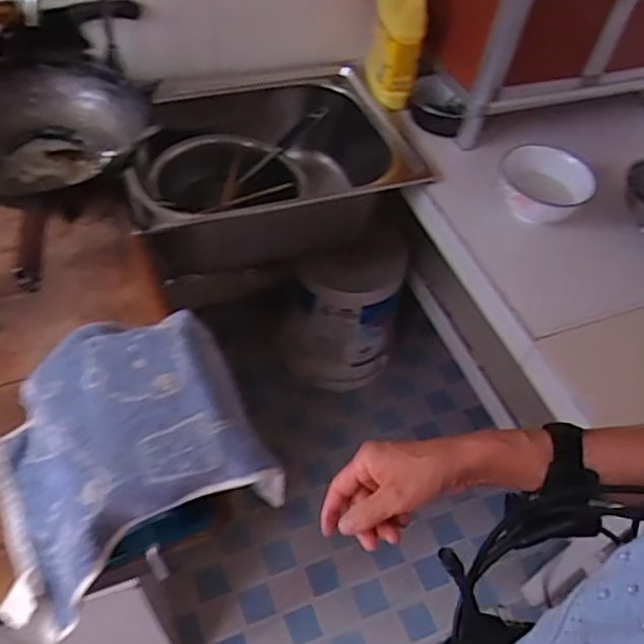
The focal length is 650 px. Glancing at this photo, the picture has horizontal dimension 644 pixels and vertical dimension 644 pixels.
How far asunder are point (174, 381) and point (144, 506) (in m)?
0.123

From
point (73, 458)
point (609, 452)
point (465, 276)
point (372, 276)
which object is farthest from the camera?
point (372, 276)

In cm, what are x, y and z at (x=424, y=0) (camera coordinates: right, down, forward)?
(17.7, -55.8, 112.4)

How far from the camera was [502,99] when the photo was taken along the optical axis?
1154 millimetres

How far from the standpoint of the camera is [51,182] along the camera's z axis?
3.250ft

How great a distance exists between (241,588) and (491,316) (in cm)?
77.1

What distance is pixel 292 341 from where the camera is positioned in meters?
1.515

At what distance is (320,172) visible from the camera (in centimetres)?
134.7

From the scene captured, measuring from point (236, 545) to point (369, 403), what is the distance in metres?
0.482

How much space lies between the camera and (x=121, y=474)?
0.592m

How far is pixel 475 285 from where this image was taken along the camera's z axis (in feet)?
3.509

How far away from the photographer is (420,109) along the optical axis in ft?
4.041

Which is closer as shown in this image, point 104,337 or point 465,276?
point 104,337

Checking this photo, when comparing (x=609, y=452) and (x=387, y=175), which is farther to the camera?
(x=387, y=175)

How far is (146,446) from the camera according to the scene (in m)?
0.610

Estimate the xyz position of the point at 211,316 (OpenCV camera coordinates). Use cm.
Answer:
(-29.9, -1.5, 175.8)

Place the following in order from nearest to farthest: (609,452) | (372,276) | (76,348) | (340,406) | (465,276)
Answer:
(609,452), (76,348), (465,276), (372,276), (340,406)

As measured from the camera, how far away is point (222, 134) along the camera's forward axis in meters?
1.276

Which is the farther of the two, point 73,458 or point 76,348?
point 76,348

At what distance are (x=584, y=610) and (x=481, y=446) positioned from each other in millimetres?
160

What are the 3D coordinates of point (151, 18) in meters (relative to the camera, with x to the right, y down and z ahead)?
(-0.298, -0.531, 1.134)

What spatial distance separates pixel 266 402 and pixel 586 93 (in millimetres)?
953

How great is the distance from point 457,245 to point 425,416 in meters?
0.654
